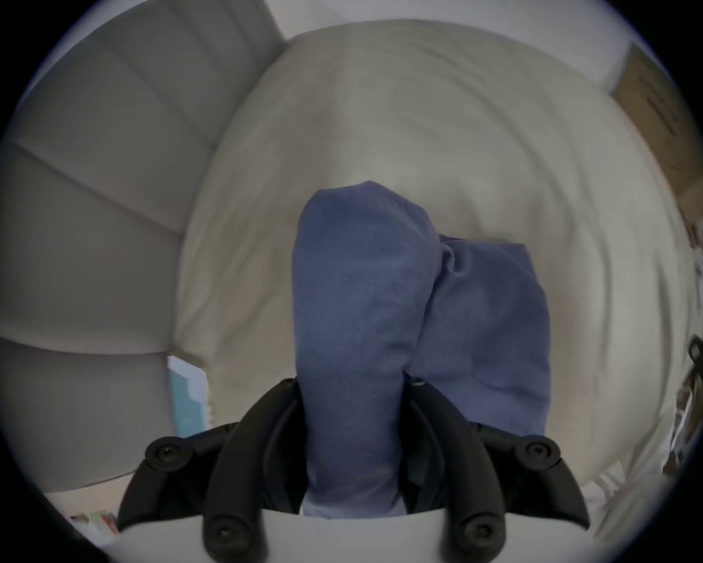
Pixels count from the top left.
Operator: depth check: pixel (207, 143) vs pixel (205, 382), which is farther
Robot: The farther one is pixel (207, 143).
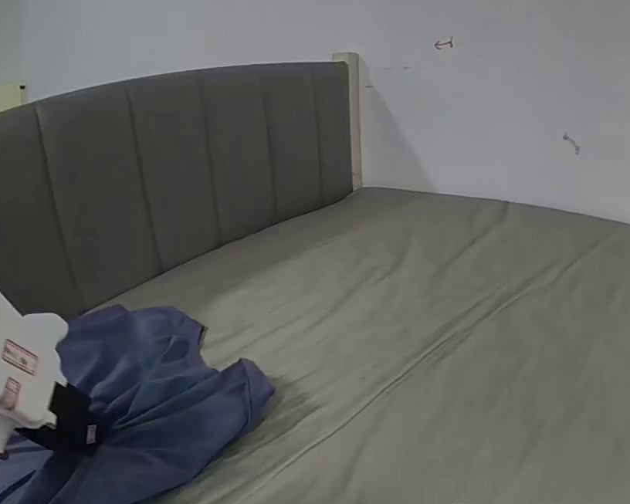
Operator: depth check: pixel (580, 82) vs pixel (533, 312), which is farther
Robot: The farther one is pixel (580, 82).
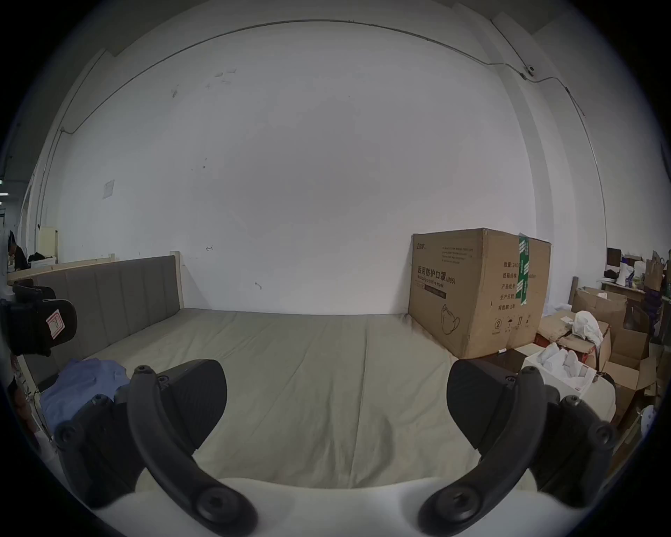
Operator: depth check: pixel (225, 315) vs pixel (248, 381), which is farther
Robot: The farther one is pixel (225, 315).
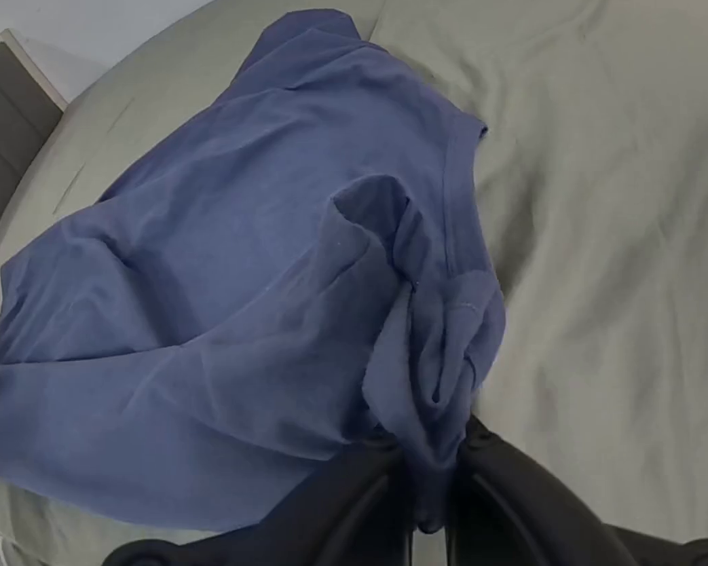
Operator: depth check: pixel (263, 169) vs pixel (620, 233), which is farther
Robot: The farther one is pixel (263, 169).
